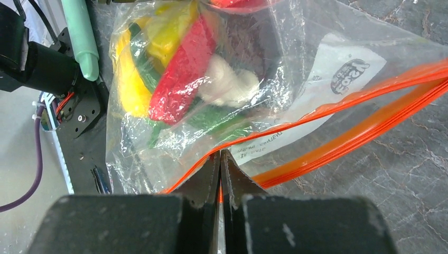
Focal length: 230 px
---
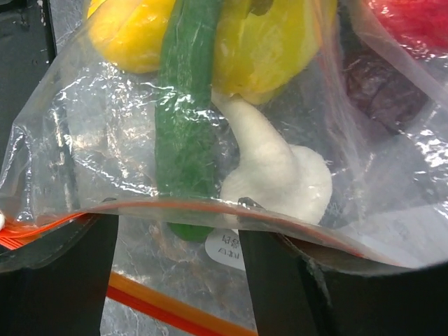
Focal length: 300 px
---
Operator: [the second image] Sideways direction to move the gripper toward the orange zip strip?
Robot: left
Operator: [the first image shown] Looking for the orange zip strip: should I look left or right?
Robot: right
